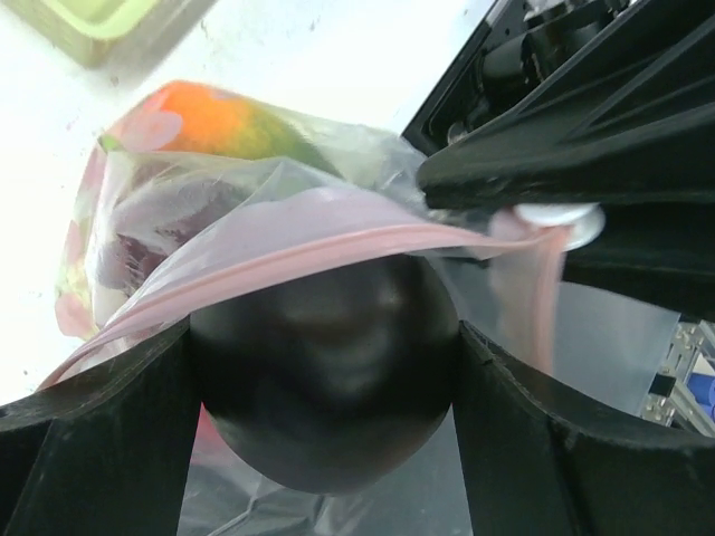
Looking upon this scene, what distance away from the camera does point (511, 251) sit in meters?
0.105

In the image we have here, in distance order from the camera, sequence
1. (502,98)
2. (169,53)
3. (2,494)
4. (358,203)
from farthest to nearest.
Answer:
(502,98) > (169,53) > (358,203) > (2,494)

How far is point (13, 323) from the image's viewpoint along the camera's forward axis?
0.298 meters

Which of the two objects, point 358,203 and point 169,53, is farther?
point 169,53

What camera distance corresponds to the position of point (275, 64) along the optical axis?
1.248ft

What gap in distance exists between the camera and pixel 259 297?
0.110m

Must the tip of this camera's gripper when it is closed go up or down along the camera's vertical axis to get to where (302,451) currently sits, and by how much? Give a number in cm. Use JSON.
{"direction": "down", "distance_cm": 2.5}

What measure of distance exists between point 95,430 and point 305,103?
0.356m

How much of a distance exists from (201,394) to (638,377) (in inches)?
26.85

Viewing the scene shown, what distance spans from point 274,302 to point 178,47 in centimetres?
30.7

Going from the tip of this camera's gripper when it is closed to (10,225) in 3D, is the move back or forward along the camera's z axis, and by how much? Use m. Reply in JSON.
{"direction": "forward", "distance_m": 0.147}

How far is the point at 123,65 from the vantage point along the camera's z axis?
1.068ft

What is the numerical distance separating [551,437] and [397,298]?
0.049 m

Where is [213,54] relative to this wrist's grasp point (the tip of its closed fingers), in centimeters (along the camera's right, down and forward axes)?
(-9.8, -17.7, 20.7)

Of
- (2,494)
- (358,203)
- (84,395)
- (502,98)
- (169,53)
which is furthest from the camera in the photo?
(502,98)

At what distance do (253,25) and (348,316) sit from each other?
33.7cm

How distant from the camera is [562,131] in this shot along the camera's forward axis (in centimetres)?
10.1

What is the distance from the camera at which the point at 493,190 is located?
10.2 centimetres

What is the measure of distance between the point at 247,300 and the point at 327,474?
4.8cm

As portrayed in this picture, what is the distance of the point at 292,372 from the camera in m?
0.108

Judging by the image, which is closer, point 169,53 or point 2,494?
point 2,494

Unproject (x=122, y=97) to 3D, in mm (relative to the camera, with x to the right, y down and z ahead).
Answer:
(-161, -116, 326)

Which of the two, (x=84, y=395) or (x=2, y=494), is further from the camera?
(x=84, y=395)

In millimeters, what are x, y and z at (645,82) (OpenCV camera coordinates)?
(54, -35, 91)

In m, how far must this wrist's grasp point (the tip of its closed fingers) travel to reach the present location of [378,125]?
0.318

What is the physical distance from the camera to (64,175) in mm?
310

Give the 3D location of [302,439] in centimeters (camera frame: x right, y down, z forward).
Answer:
(-1.3, 4.0, 11.2)
